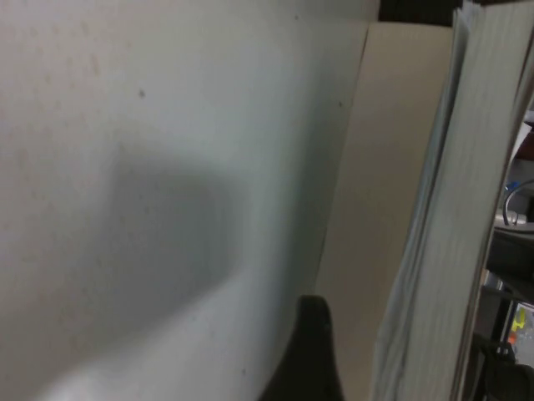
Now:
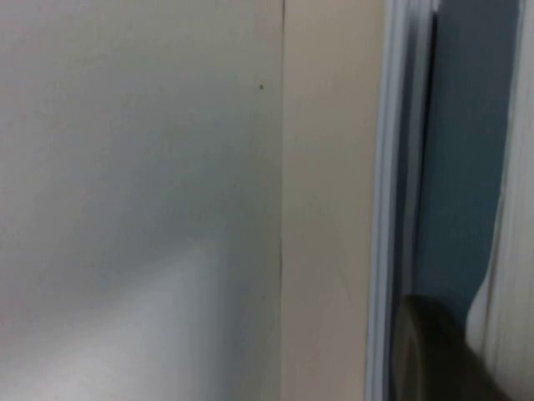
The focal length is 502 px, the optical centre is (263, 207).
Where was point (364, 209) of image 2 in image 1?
[401, 217]
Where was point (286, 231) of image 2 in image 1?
[329, 228]
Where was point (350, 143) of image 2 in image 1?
[399, 164]
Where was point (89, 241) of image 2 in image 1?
[223, 190]
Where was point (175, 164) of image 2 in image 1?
[275, 151]
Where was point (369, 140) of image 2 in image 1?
[415, 164]
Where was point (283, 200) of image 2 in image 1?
[331, 202]
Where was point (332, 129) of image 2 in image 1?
[385, 151]
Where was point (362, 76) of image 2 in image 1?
[418, 114]
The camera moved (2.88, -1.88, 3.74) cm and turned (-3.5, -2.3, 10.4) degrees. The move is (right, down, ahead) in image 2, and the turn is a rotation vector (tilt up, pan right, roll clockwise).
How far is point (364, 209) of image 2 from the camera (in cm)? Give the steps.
Same point in image 1: (401, 217)
Lens distortion: small
With the camera's turn undone = (401, 217) rotated by (3.5, 2.3, -10.4) degrees = (420, 159)
Shift in x = 420 - 364 = 56 px
Pixels from centre = 420 - 263 = 157 px
Depth = (focal length · move right - pixels from centre · move ahead) / shift = (502 · 2.88 - 157 · 3.74) / 56 = (1445.76 - 587.18) / 56 = 858.58 / 56 = 15.3 cm
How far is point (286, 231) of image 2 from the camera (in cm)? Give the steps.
Same point in image 1: (329, 228)
Lens distortion: small
With the camera's turn undone = (329, 228) rotated by (3.5, 2.3, -10.4) degrees = (349, 183)
Shift in x = 349 - 286 = 63 px
Pixels from centre = 349 - 263 = 86 px
Depth = (focal length · move right - pixels from centre · move ahead) / shift = (502 · 2.88 - 86 · 3.74) / 63 = (1445.76 - 321.64) / 63 = 1124.12 / 63 = 17.8 cm
